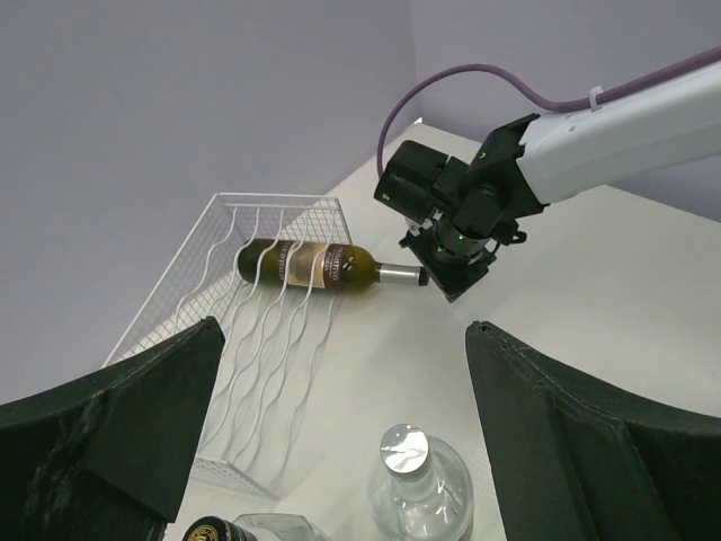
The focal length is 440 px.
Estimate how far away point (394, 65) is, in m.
0.85
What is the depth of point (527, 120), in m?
0.36
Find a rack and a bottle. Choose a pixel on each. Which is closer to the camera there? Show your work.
Rack: at (276, 327), depth ≈ 67.4 cm
Bottle: at (421, 487), depth ≈ 31.3 cm
Depths: 31.3 < 67.4
Closer: bottle
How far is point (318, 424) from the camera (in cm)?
56.5
